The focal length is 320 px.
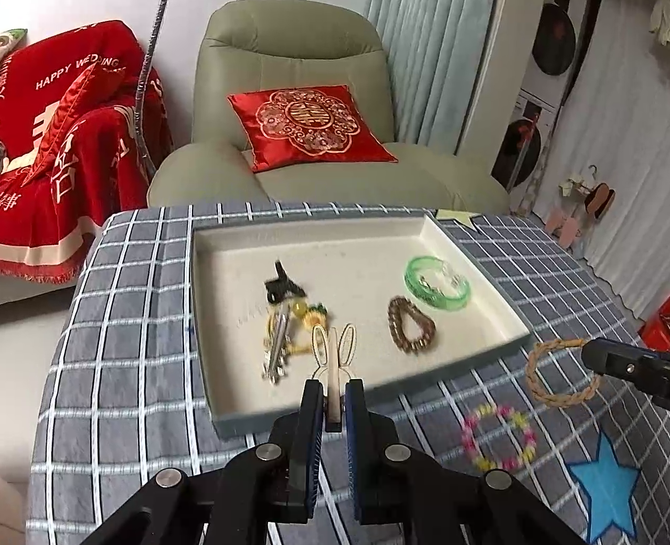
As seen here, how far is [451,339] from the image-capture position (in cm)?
28.4

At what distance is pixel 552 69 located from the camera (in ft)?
4.436

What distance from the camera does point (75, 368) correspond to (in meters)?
0.188

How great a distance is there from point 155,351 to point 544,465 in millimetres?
333

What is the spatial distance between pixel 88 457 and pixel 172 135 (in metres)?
1.534

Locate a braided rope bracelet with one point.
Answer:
(560,373)

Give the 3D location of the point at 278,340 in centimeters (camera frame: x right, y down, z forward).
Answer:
(-4.2, 5.1, 23.8)

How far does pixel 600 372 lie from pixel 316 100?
1.003 m

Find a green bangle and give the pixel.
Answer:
[437,283]

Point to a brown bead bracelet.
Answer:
(411, 325)

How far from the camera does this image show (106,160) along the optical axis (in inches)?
23.44

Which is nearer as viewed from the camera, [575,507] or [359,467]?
[359,467]

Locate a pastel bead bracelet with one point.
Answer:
(498, 438)

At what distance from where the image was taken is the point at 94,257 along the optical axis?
0.291 metres

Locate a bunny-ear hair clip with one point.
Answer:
(335, 352)

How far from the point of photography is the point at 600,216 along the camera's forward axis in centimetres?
165.8

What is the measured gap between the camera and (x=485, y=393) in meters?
0.242

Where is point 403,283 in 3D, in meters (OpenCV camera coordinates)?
(0.073, 0.011, 0.337)

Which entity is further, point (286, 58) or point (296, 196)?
point (286, 58)

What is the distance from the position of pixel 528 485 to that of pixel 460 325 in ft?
0.549

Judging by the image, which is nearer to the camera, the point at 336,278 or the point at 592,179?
the point at 336,278

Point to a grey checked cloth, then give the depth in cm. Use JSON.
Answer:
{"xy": [133, 346], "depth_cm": 22.1}

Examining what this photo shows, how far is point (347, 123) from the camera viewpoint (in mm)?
912
